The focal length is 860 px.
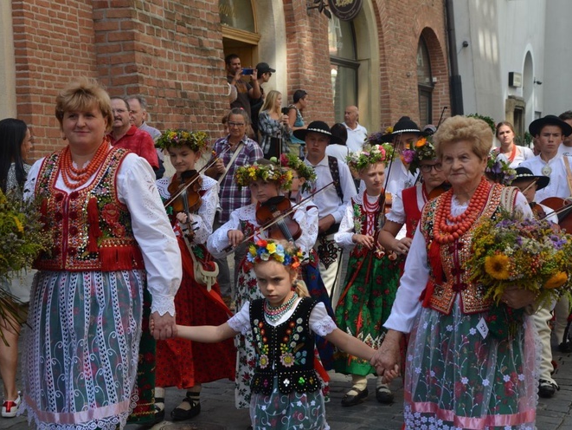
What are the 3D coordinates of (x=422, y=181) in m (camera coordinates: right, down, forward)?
(0.93, -0.23, 5.86)

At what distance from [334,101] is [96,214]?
41.6ft

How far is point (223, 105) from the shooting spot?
11.4 metres

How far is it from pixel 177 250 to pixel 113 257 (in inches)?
12.7

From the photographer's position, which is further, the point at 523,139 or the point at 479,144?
the point at 523,139

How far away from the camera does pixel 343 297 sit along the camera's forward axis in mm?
6368

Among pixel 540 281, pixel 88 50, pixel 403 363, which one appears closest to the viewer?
pixel 540 281

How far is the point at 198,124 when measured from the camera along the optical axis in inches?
429

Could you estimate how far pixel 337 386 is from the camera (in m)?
6.73

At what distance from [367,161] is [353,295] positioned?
99cm

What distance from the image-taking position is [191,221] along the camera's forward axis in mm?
6002

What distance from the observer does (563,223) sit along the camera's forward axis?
727cm

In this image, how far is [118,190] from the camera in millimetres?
4102

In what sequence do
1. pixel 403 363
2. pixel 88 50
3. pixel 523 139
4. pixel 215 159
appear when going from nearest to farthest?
pixel 403 363
pixel 215 159
pixel 88 50
pixel 523 139

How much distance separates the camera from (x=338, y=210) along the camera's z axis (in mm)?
7216

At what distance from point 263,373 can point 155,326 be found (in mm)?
694

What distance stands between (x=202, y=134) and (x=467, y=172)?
2.80 metres

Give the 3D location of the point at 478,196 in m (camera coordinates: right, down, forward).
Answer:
(0.91, -0.09, 4.06)

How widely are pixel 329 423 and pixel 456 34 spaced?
58.5 ft

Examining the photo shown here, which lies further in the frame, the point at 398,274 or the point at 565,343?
the point at 565,343

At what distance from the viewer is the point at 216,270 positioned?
6066 millimetres

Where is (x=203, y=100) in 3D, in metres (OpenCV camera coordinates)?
(-1.06, -1.47, 11.03)
